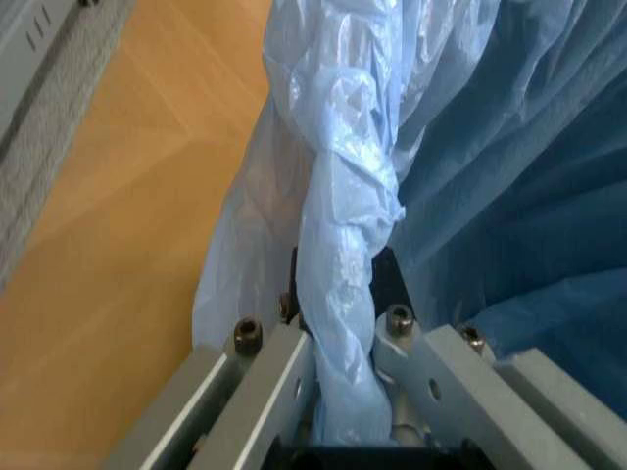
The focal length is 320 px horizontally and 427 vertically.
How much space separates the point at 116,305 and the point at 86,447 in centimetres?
13.4

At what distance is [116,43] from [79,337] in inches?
19.25

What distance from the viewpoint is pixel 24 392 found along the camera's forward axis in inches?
14.95

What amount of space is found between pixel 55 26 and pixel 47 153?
19.9 cm

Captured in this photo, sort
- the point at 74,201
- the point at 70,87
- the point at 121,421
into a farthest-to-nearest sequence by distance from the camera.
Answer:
the point at 70,87, the point at 74,201, the point at 121,421

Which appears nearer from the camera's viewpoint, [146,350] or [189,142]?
[146,350]

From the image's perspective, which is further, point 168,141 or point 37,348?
point 168,141

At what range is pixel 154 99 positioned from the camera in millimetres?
608

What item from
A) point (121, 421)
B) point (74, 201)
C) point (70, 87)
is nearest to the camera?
point (121, 421)

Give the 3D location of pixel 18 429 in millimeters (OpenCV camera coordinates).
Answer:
(-340, 168, 365)

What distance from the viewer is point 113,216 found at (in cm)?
49.2

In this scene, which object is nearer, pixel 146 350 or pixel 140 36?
pixel 146 350

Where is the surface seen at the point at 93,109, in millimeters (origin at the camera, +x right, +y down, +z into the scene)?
(-403, -178, 580)

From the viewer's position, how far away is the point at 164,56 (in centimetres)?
66.3

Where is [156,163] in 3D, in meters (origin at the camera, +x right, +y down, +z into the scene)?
(-0.268, -0.096, 0.546)

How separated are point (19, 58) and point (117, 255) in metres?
0.30

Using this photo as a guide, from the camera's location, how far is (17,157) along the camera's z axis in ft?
1.67

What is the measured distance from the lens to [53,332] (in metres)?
0.41

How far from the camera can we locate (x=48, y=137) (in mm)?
536

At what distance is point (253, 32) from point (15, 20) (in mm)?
422

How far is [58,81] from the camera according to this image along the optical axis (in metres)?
0.59

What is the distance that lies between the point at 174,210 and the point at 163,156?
0.308 feet

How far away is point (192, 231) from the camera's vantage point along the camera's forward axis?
0.50 m
